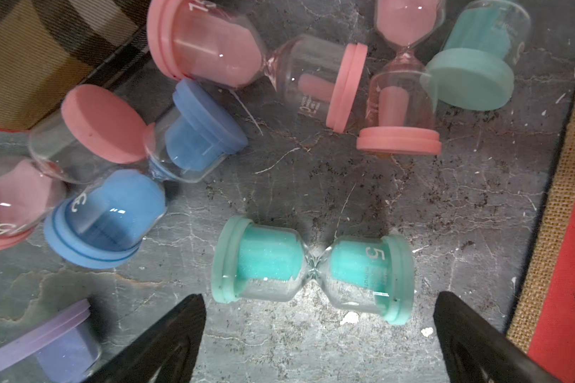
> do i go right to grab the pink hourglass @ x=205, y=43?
nope
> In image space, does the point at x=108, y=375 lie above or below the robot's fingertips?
below
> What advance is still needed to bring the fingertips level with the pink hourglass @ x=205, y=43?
7.6 cm
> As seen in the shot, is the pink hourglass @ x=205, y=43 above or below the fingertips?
above
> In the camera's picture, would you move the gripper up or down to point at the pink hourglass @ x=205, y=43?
up
